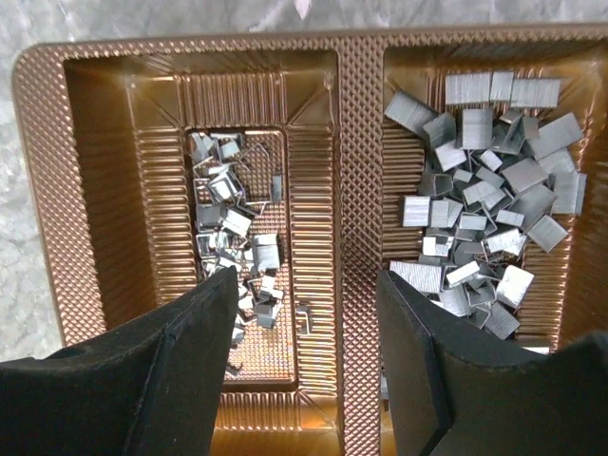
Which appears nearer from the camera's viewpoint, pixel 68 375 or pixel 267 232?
pixel 68 375

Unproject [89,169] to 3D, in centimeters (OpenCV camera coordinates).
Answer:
(-8.2, -2.2, 16.1)

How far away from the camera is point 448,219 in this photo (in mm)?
187

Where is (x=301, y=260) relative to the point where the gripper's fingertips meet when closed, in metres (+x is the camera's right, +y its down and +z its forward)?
(-0.003, -0.002, 0.050)

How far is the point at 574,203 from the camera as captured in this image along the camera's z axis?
0.181 m

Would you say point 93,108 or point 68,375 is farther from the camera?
point 93,108

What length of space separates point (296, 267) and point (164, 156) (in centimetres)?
8.0

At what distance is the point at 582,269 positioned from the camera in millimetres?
184

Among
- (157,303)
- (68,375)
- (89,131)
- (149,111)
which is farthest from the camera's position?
(157,303)

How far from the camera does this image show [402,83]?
6.83 inches

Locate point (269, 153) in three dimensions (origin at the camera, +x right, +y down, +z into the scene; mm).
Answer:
(-16, -34, 189)

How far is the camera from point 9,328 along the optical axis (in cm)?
22.9

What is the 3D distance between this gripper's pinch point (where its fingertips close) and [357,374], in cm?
5.1

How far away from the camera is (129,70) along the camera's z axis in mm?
170

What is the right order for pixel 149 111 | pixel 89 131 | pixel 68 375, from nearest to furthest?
pixel 68 375 < pixel 89 131 < pixel 149 111

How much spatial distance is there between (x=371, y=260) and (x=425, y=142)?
61 mm

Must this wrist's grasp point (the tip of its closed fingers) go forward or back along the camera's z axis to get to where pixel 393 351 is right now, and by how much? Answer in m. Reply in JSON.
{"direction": "back", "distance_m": 0.043}

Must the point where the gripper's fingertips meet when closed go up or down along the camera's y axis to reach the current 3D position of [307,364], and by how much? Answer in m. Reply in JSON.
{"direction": "down", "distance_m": 0.053}

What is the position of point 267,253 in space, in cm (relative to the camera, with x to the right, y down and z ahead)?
(-1.7, 1.2, 19.9)

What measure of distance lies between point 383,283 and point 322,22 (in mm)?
119

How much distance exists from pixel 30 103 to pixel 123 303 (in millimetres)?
86

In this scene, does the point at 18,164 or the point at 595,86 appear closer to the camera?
the point at 595,86

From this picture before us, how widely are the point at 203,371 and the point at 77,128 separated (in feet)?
0.343

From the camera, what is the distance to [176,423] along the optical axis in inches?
3.40

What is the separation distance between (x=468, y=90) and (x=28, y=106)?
0.552 ft

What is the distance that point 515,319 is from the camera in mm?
201

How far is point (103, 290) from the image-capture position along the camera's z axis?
0.555ft
